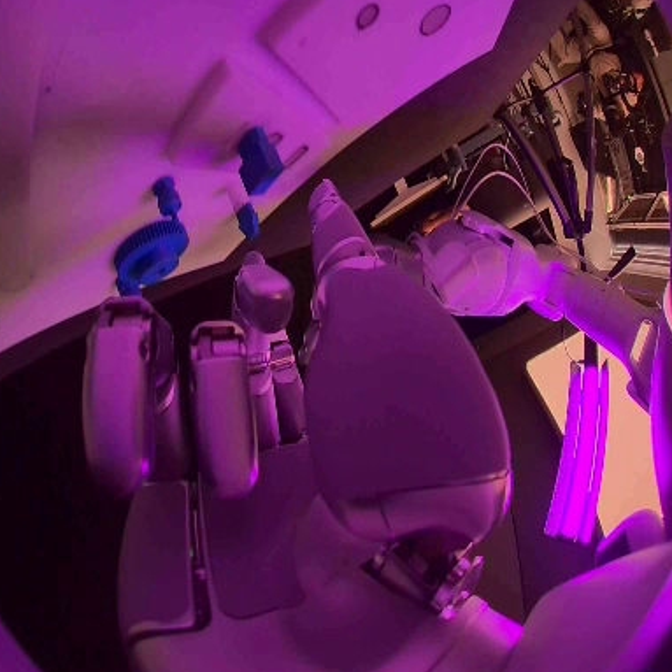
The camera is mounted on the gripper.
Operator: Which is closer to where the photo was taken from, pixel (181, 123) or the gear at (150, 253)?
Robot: pixel (181, 123)
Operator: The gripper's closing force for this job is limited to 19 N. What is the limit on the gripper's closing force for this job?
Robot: 19 N
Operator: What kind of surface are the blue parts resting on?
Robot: They are on a smooth, pale surface that looks purple under the lighting.
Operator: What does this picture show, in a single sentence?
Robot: A robot hand under purple light is close to a pale surface that holds a few blue parts, including a toothed gear.
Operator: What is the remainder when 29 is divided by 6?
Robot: The remainder is 5, because 6 times 4 is 24 and 29 minus 24 is 5.
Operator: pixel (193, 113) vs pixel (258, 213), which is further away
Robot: pixel (258, 213)
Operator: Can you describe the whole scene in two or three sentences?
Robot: A jointed robot hand fills much of the view, with its fingers pointing toward a pale surface where several blue parts sit. Another robot hand or arm is visible on the right, near a glowing purple banded object. Behind it is a cluttered room with cables and equipment, and strong purple light tints most of the scene.
